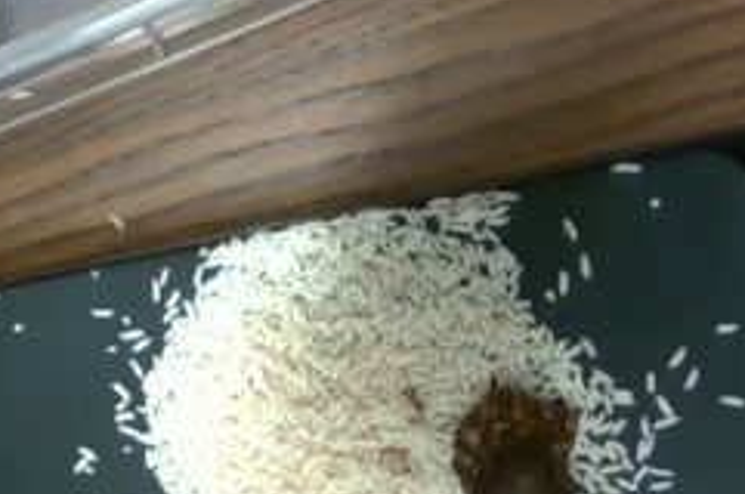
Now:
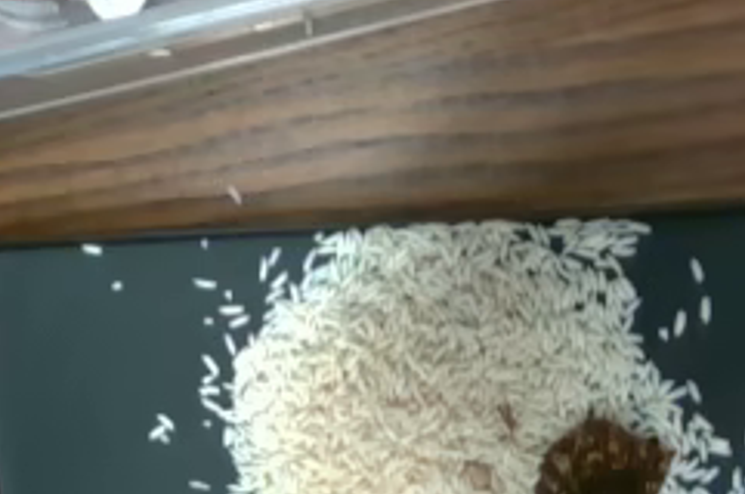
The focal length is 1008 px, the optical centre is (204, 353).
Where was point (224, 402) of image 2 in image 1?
[140, 426]
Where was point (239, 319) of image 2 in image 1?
[141, 343]
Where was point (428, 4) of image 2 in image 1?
[269, 10]
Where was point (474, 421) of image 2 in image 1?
[382, 408]
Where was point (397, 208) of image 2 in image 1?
[273, 211]
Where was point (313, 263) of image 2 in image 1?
[203, 278]
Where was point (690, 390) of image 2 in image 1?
[585, 346]
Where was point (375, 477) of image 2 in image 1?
[296, 477]
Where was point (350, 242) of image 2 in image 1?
[234, 251]
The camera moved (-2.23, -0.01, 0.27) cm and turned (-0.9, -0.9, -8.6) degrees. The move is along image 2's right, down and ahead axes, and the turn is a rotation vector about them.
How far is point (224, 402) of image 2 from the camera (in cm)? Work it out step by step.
Match in image 1: (140, 426)
Lens distortion: small
With the camera's turn undone = (140, 426) rotated by (0.9, 0.9, 8.6) degrees = (147, 401)
Parallax in x = 147 - 224 = -77 px
Pixels from centre = 147 - 204 = -57 px
Depth = (focal length × move right - pixels from centre × move ahead) / parallax = (1008 × (-2.23) - (-57) × 0.27) / (-77) = (-2247.84 - (-15.39)) / (-77) = -2232.45 / (-77) = 29.0 cm
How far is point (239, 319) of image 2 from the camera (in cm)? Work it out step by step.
Match in image 1: (141, 343)
Lens distortion: small
With the camera's turn undone = (141, 343) rotated by (0.9, 0.9, 8.6) degrees = (160, 319)
Parallax in x = 160 - 239 = -79 px
Pixels from centre = 160 - 204 = -44 px
Depth = (focal length × move right - pixels from centre × move ahead) / parallax = (1008 × (-2.23) - (-44) × 0.27) / (-79) = (-2247.84 - (-11.88)) / (-79) = -2235.96 / (-79) = 28.3 cm
